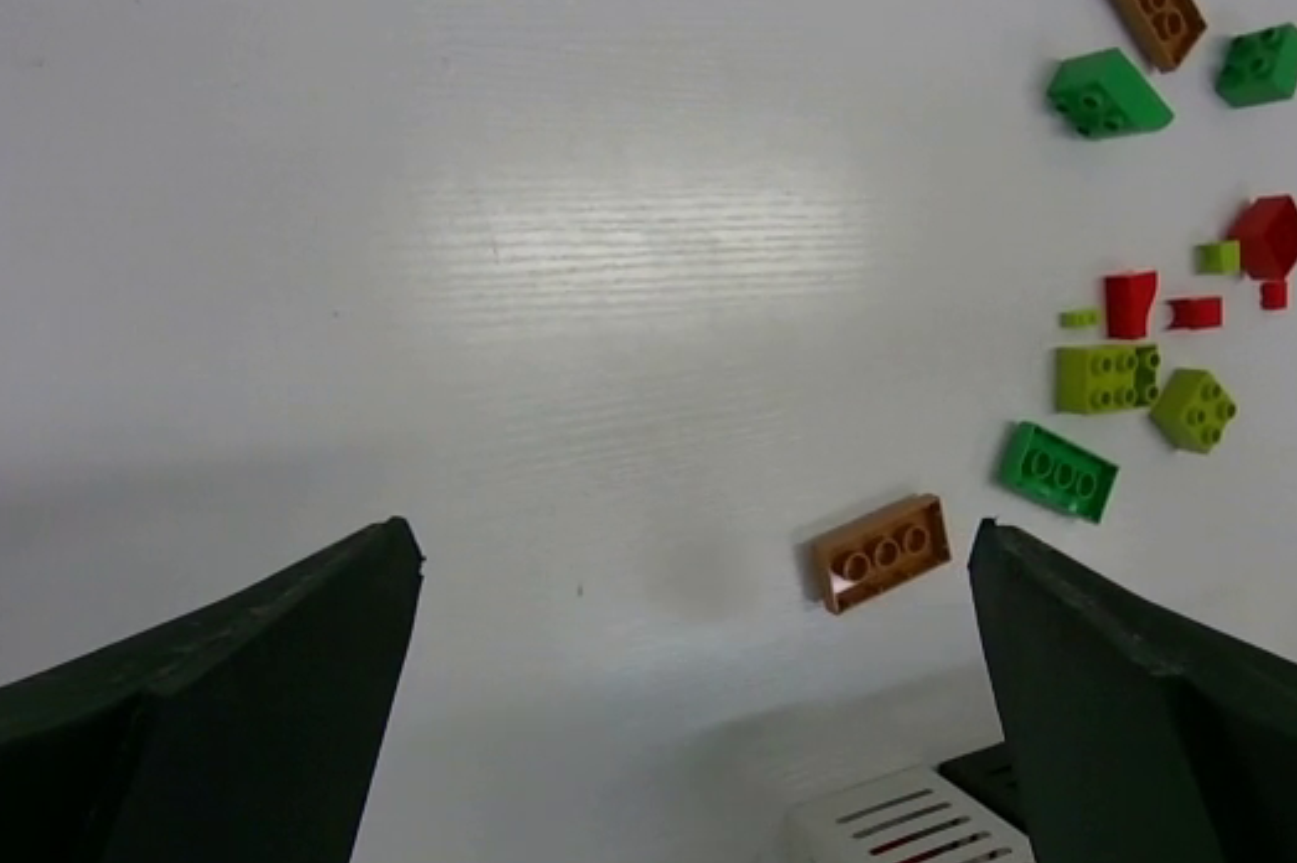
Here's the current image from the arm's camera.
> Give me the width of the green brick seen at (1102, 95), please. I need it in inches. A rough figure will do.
2 in
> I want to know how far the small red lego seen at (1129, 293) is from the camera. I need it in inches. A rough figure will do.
18 in
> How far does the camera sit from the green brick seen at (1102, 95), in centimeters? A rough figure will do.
42 cm
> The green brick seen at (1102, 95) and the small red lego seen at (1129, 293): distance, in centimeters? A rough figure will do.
10 cm
